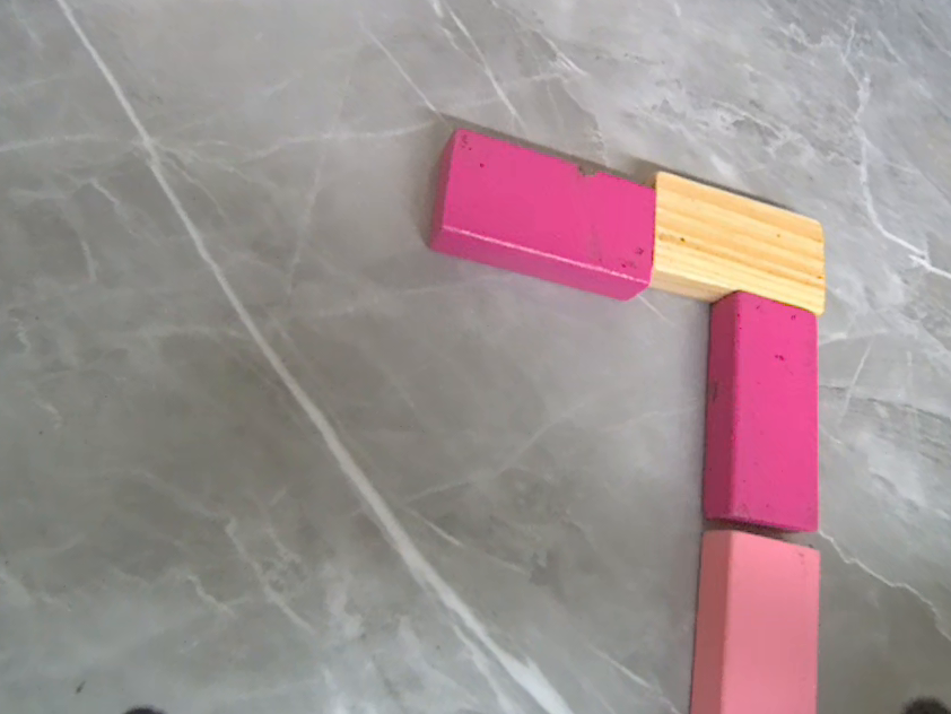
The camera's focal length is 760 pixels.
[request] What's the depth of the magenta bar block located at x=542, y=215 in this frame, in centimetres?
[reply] 20.2 centimetres
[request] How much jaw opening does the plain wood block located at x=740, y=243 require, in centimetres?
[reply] 3.0 centimetres
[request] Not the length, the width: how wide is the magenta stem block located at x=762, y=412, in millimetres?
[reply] 33 millimetres
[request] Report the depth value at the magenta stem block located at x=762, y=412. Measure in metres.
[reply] 0.213 metres
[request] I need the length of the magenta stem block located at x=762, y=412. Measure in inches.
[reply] 2.4 inches
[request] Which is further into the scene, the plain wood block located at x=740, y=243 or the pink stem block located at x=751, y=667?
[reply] the plain wood block
